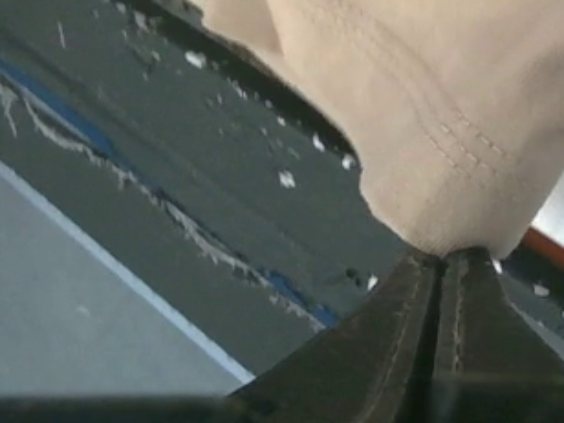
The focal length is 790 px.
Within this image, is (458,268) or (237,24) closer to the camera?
(458,268)

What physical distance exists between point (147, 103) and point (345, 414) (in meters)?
0.206

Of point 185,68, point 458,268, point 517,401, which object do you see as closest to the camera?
point 517,401

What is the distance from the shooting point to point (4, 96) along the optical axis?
1.092 feet

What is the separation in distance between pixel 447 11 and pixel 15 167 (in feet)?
0.857

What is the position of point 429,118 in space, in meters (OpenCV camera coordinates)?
(0.028, -0.018, 0.148)

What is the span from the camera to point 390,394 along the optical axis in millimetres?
77

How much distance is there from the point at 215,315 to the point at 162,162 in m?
0.062

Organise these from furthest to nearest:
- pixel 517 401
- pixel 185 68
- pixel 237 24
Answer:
pixel 185 68 > pixel 237 24 > pixel 517 401

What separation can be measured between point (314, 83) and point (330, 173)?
3.8 centimetres

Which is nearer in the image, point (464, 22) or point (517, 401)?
point (517, 401)

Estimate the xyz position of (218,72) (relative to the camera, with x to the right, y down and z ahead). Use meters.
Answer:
(-0.017, -0.039, 0.229)

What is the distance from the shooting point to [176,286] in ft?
1.022

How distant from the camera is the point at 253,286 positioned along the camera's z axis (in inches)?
10.60

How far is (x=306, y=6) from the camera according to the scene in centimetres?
17.6

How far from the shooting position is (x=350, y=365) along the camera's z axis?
0.086m

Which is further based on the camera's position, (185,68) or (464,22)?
(185,68)

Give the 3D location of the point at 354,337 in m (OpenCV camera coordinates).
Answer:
(0.009, 0.015, 0.095)

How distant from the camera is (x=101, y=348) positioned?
1.331ft

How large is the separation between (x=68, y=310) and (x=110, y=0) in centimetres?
20.0

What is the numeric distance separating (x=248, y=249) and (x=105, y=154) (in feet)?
0.234

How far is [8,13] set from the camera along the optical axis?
0.305 metres

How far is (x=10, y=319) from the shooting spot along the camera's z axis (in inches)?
19.10
